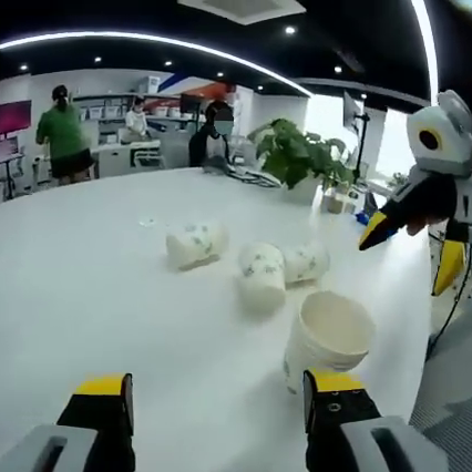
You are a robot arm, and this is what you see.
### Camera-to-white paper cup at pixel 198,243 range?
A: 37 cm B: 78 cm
A

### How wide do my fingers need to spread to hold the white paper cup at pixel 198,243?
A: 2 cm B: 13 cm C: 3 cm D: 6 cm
D

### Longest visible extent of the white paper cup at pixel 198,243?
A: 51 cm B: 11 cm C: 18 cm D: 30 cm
B

